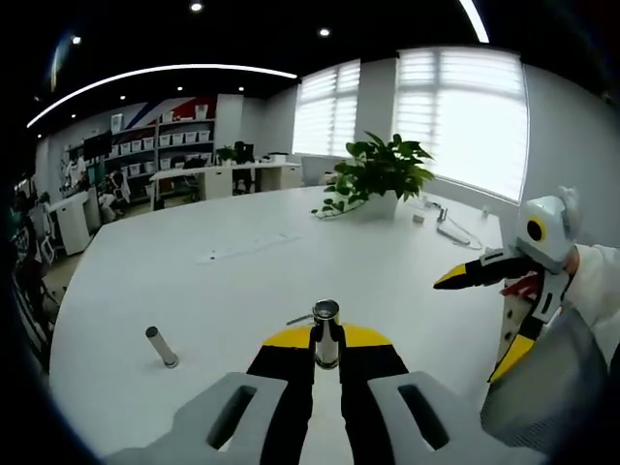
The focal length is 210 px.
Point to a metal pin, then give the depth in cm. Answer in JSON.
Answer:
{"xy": [325, 316], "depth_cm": 10.1}

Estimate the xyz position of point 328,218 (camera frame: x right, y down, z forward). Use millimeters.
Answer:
(21, -67, 770)

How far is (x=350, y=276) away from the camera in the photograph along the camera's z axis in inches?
16.81

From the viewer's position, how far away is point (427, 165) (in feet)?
6.841

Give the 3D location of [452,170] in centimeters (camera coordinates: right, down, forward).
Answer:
(144.1, -72.6, 187.2)

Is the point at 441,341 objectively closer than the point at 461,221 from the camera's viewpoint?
Yes

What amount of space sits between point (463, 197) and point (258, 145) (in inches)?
200.37

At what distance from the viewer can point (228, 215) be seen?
0.716 meters

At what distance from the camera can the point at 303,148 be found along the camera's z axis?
12.486 ft

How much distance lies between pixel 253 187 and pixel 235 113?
2372 millimetres

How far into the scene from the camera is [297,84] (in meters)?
3.514

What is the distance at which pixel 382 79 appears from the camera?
7.091 ft

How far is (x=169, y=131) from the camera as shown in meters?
3.234

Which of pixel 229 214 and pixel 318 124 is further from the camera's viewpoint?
pixel 318 124

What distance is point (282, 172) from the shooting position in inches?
118.37

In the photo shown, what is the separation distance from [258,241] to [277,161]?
131.65 inches

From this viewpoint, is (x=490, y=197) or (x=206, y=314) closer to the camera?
(x=206, y=314)

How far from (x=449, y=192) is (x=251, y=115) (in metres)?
5.003
